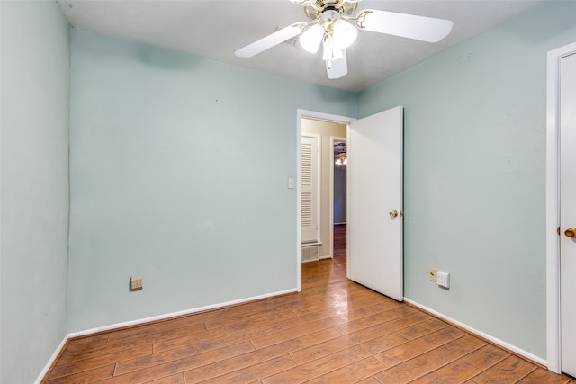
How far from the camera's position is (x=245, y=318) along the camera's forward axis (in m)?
2.31

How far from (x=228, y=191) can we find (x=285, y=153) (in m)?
0.75

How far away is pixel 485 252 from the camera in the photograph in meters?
2.00

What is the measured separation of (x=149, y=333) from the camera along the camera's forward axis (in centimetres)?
207

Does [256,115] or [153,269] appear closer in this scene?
[153,269]

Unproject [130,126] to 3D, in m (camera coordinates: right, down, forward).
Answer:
(-1.30, -0.55, 2.15)

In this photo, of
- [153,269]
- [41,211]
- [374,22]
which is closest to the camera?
[374,22]

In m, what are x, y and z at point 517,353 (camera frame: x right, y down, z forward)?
(1.59, 1.12, 1.80)

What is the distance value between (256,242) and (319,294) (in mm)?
911

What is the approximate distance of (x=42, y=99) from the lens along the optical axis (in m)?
1.53

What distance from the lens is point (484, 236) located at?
201cm

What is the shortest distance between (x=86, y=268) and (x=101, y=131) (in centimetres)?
108

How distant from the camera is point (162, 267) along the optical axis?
2.27 meters

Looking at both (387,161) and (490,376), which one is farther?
(387,161)

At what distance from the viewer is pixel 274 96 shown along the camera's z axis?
9.06 ft

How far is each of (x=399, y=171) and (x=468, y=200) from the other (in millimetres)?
676

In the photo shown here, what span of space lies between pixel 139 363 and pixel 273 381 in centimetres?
90

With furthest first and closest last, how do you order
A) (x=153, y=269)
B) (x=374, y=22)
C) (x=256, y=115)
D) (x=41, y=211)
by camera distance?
1. (x=256, y=115)
2. (x=153, y=269)
3. (x=41, y=211)
4. (x=374, y=22)

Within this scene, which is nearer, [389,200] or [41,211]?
[41,211]

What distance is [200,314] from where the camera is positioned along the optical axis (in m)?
2.38

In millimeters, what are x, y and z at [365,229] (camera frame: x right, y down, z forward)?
(905, 439, 3016)

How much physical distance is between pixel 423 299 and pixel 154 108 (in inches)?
119

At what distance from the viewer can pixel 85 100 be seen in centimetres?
202
